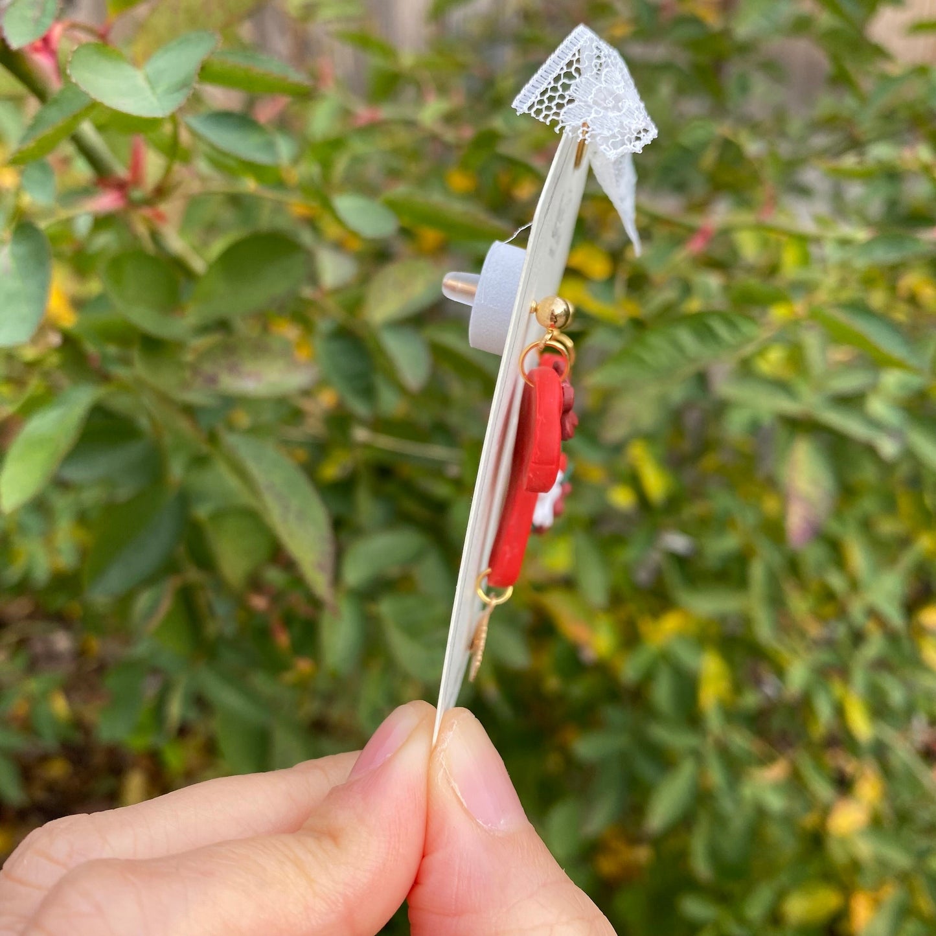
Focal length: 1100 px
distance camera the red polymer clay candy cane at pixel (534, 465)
Close to 11.5 cm.
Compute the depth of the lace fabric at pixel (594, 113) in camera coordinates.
About 11.5 cm from the camera.
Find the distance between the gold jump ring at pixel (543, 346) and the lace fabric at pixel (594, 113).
I'd say 2.7 cm.
